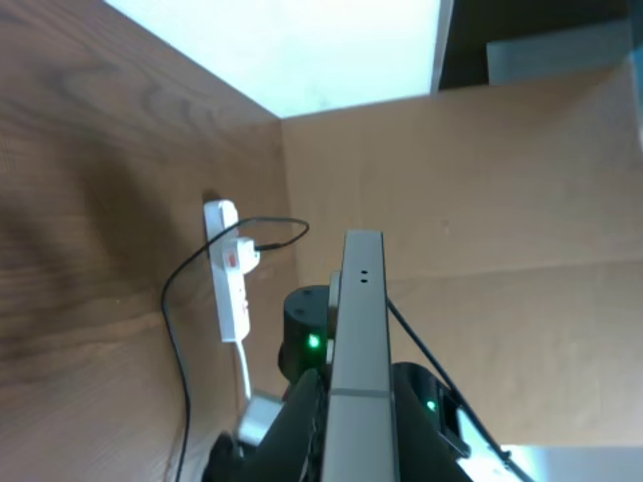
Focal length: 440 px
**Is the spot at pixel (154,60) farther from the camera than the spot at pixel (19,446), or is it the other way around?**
the spot at pixel (154,60)

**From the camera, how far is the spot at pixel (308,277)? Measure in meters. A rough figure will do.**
1.04 metres

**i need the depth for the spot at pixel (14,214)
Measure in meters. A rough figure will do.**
0.34 metres

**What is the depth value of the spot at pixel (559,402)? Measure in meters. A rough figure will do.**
0.91 metres

